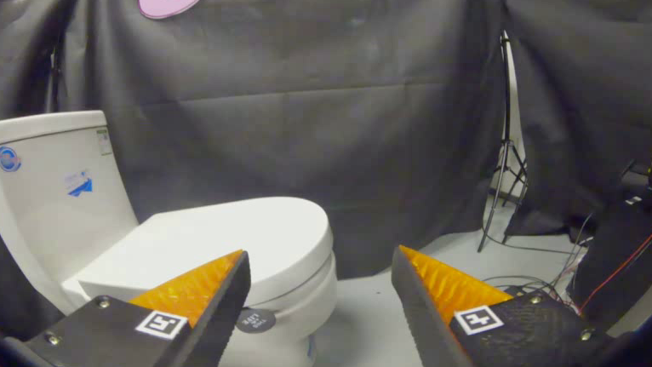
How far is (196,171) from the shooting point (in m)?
0.794

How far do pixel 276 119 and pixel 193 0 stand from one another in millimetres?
528

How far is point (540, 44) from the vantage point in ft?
2.126

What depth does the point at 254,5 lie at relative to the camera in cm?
64.2

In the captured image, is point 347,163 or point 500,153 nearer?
point 347,163

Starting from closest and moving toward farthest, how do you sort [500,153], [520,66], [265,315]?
1. [265,315]
2. [520,66]
3. [500,153]

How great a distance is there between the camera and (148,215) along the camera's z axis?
32.41 inches

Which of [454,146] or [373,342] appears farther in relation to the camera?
[454,146]

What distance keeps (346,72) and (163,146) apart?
2.028 ft

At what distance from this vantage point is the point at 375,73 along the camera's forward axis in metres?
0.734

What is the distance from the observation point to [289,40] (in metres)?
0.698

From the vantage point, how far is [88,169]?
0.430m

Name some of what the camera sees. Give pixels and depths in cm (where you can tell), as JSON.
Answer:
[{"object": "small dark round tag", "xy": [256, 320], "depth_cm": 26.0}, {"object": "tank", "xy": [49, 190]}, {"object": "pale floor", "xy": [368, 351], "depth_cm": 62.1}, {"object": "toilet lid", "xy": [231, 235]}, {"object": "light stand", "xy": [505, 172]}]

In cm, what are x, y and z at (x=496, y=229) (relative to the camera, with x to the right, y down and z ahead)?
(74.0, 25.5, 104.8)

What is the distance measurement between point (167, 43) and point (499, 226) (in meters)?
1.511

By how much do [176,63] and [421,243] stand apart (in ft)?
3.573

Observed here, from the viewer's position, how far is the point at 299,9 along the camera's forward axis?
0.660 m

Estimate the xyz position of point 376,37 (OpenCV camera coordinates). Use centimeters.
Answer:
(15.2, -48.3, 70.2)
